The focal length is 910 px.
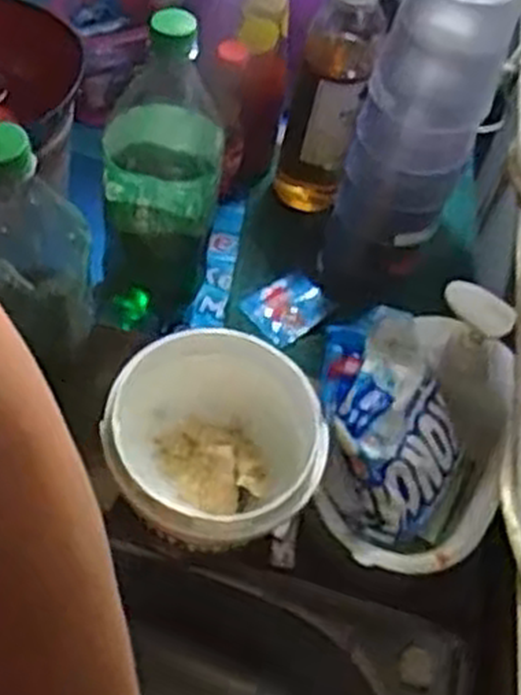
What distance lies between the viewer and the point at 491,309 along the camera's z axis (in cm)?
61.1

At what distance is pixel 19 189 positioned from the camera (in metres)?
0.49

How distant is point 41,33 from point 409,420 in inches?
16.16

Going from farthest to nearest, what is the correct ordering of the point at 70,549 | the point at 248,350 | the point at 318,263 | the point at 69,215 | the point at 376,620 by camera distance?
1. the point at 318,263
2. the point at 376,620
3. the point at 248,350
4. the point at 69,215
5. the point at 70,549

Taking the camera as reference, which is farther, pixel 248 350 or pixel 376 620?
pixel 376 620

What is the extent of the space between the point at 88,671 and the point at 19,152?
10.05 inches

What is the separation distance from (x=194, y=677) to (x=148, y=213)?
384mm

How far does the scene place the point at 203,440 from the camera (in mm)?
629

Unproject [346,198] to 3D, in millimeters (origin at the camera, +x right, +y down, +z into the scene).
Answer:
(67, -119, 732)

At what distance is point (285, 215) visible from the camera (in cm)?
85.9

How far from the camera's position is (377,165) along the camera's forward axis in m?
0.69

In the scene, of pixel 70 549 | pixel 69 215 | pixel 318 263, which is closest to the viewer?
pixel 70 549

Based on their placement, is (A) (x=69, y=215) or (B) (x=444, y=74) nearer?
(A) (x=69, y=215)

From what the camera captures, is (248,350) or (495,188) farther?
(495,188)

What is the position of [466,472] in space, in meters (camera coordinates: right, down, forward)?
(0.142, 0.086, 0.676)

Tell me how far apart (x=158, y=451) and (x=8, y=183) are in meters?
0.23

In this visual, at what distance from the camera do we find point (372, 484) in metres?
0.60

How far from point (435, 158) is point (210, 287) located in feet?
0.75

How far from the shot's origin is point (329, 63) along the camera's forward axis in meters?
0.79

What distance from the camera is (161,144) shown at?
672 mm

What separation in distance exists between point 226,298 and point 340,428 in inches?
9.49

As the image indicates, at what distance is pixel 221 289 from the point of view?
79.6cm

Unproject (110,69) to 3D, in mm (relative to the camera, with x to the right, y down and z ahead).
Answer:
(-144, -270, 856)
